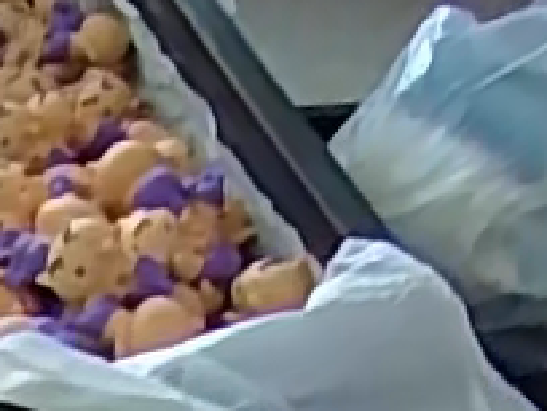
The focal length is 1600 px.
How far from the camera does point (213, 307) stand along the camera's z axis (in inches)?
23.39

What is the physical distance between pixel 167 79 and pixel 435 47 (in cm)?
23.5

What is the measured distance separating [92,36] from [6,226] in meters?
0.191

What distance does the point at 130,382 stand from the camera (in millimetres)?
470

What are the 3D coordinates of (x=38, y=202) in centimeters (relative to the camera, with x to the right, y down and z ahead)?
(-8.9, -0.1, 60.5)

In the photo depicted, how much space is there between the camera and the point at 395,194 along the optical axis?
2.910ft

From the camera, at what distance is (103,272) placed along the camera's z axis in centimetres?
57.2

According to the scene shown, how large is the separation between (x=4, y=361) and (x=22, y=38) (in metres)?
0.358

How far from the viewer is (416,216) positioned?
869 mm

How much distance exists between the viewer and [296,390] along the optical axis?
0.486 m

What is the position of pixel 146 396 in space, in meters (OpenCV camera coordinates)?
(-0.037, 0.056, 0.466)

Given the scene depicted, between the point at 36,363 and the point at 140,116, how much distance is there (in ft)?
0.872

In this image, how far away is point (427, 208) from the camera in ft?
2.850

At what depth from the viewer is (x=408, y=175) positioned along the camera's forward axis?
2.909ft

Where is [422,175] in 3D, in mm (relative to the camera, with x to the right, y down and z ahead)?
(82, -16, 884)

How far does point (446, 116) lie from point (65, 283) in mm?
361

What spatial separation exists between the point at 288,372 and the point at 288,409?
0.013 metres

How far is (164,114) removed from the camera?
71.7 centimetres
